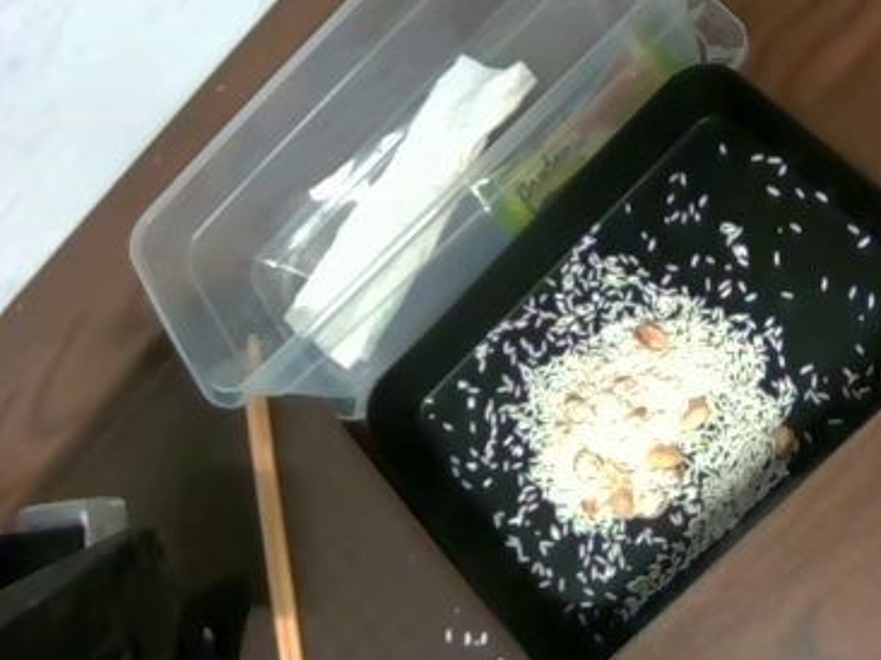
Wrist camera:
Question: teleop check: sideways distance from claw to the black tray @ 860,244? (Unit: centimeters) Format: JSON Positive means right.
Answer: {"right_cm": 15}

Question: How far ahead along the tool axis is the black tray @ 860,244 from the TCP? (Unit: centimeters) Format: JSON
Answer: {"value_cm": 30}

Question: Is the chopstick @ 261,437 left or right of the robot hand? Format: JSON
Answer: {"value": "left"}

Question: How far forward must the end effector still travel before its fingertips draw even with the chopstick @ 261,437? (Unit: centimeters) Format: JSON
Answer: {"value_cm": 34}

